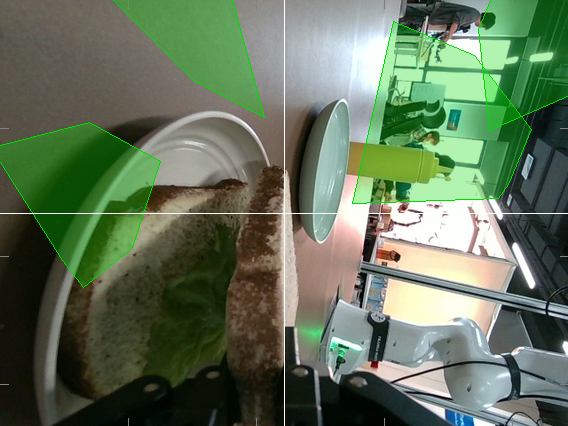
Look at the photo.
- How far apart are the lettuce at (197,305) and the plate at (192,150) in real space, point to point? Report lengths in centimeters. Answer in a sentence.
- The distance from the lettuce at (197,305) to the plate at (192,150) is 8.4 cm.
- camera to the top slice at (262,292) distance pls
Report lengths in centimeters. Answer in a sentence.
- Relative to the camera, the top slice at (262,292) sits at a depth of 12.2 cm.
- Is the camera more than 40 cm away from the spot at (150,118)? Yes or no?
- no
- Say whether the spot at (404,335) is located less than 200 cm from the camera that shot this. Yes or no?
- yes
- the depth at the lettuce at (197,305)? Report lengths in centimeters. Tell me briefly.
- The depth of the lettuce at (197,305) is 18.4 cm.
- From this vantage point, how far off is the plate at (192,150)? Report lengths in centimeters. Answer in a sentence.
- In this image, the depth of the plate at (192,150) is roughly 18.7 cm.
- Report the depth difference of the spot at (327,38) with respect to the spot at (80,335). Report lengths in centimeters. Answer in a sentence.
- From the viewpoint, the spot at (327,38) is farther than the spot at (80,335) by approximately 31.0 cm.
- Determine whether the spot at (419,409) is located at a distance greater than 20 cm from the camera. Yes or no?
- no
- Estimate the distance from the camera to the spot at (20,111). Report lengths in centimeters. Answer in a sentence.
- In camera coordinates, the spot at (20,111) has a depth of 11.3 cm.
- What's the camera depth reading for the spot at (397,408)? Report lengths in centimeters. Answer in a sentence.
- The camera sees the spot at (397,408) at a depth of 9.6 cm.
